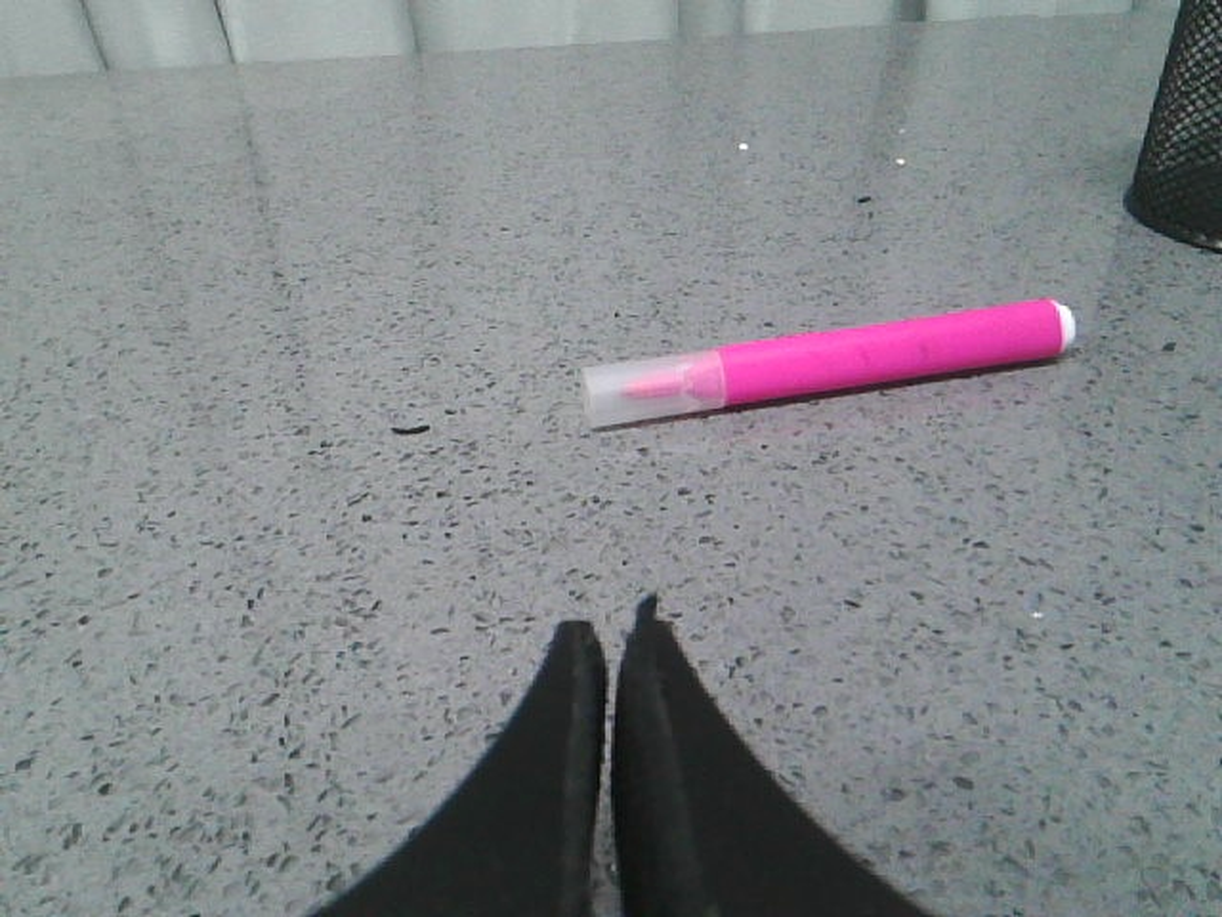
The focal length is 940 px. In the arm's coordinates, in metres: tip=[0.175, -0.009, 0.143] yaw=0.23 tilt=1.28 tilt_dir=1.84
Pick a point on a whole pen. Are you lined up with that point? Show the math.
Whole pen: pixel (839, 360)
Going straight down, the gripper lands at: (633, 867)
Error right in the image ≈ 0.055 m
Error up in the image ≈ 0.124 m
Image right, in the arm's axes = (cos(yaw), sin(yaw)) = (cos(0.23), sin(0.23)) = (0.974, 0.228)
Image up, in the arm's axes = (-sin(yaw), cos(yaw)) = (-0.228, 0.974)
Move = error right × image right + error up × image up = 0.055 × (0.974, 0.228) + 0.124 × (-0.228, 0.974) = (0.025, 0.133) m
New position = tip + move = (0.175, -0.009) + (0.025, 0.133) = (0.200, 0.124) m
Distance to move = √(0.025² + 0.133²) = 0.135 m
Lined up (within 0.02 m)? 0.135 ≥ 0.02, so no
